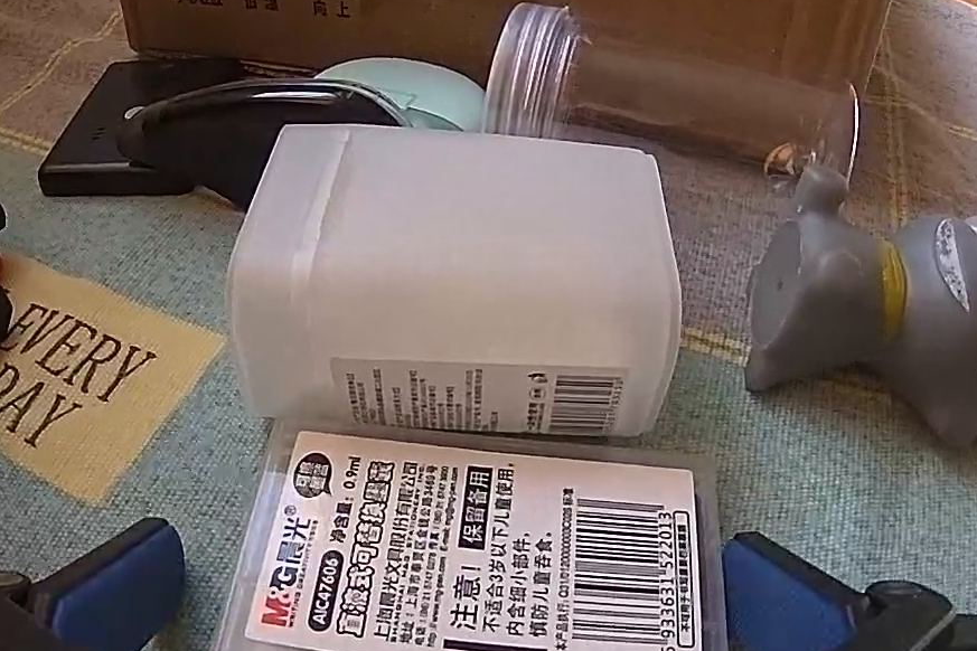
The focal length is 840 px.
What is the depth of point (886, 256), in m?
0.162
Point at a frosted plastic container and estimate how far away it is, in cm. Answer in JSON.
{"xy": [461, 267], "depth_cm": 14.8}
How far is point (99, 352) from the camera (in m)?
0.186
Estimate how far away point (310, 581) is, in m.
0.137
